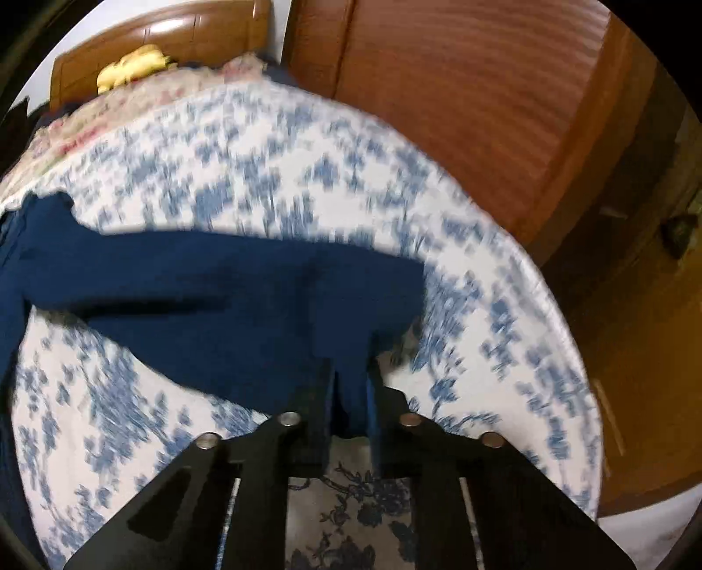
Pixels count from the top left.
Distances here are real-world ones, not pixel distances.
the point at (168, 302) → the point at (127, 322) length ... 41 millimeters
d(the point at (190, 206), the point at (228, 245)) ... 111 millimeters
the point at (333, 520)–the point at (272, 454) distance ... 74 millimeters
